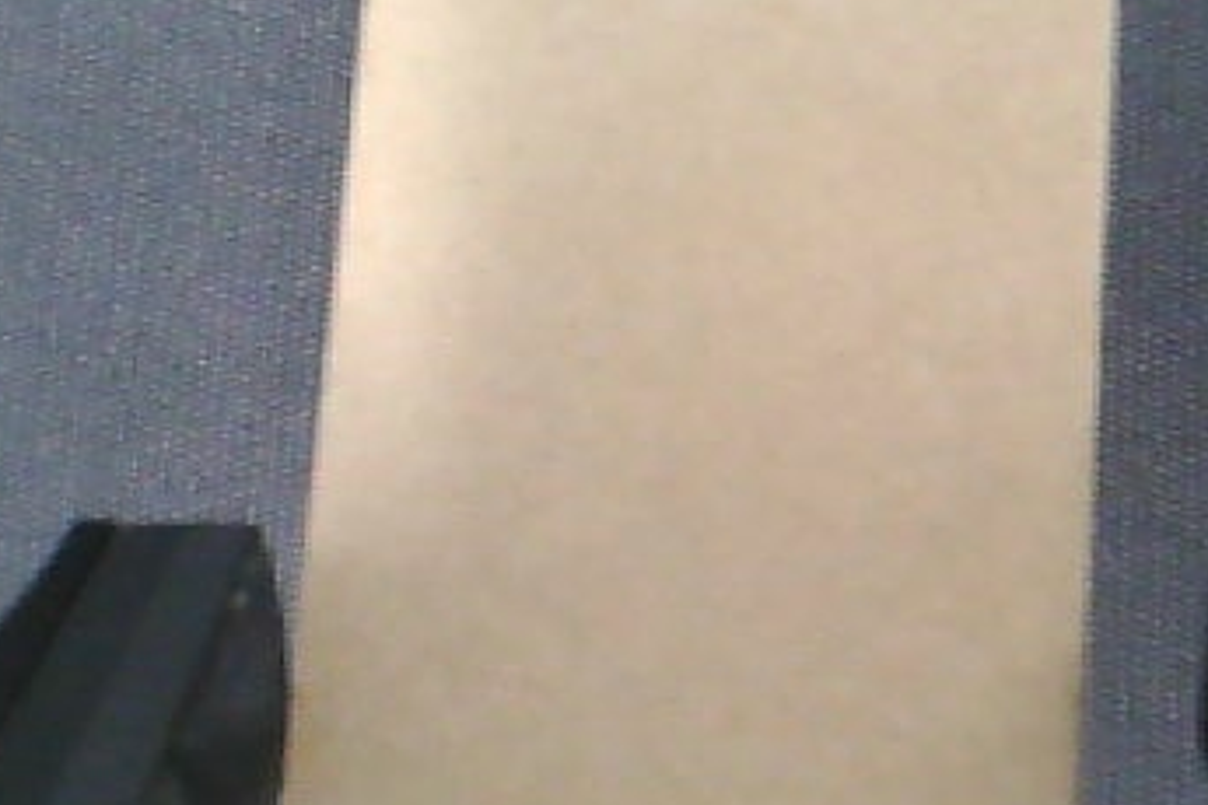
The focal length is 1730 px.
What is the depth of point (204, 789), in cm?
8.8
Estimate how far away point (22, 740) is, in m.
0.084
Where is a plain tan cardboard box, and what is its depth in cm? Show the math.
Location: (688, 645)
Opposite edges: (347, 198), (1096, 236)
Size in pixels = √((1096 − 347)² + (236 − 198)²) = 750 px
Physical size ≈ 4.4 cm
Distance = focal length × physical size / size in pixels = 1730 × 4.4 / 750 = 10.1 cm
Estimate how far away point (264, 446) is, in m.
0.272
